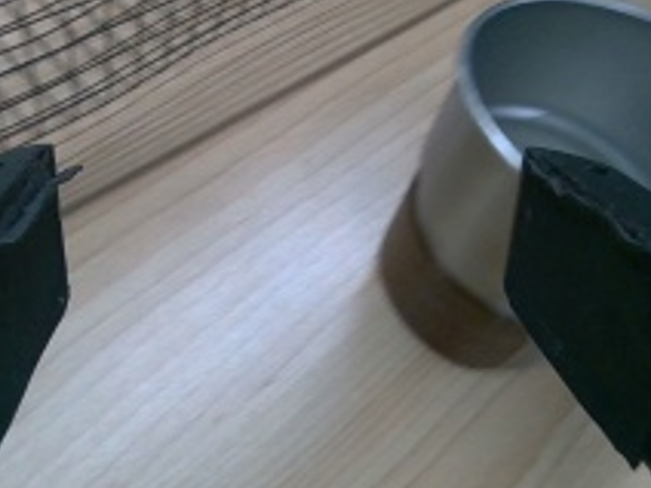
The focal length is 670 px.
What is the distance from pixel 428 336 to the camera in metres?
0.206

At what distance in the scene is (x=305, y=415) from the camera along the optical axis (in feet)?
0.630

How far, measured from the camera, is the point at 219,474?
17.9 cm

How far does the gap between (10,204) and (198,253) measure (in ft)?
0.422

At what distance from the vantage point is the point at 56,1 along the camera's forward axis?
259 millimetres

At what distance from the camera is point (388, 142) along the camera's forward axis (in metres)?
0.254

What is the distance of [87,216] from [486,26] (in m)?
0.133

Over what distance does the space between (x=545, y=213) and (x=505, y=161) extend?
0.046m

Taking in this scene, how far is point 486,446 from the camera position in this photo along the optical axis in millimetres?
199

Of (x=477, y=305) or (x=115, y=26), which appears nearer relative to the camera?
(x=477, y=305)

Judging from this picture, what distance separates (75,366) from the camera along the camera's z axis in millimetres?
185

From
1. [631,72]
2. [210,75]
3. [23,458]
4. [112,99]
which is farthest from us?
[210,75]

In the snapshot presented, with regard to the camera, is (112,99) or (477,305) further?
(112,99)

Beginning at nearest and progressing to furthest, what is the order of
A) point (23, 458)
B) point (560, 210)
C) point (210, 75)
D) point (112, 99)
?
point (560, 210)
point (23, 458)
point (112, 99)
point (210, 75)

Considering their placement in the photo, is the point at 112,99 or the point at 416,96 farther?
the point at 416,96

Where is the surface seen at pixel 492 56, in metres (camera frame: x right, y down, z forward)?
(0.045, -0.051, 0.185)

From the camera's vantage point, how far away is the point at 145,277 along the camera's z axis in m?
0.203

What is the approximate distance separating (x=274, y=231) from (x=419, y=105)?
0.286 feet

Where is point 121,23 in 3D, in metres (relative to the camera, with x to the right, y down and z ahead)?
(-0.083, -0.090, 0.259)

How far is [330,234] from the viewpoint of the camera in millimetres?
226

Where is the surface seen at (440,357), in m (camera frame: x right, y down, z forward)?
(0.034, 0.034, 0.210)

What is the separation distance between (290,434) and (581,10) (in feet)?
0.456

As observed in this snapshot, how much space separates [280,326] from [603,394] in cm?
12.5
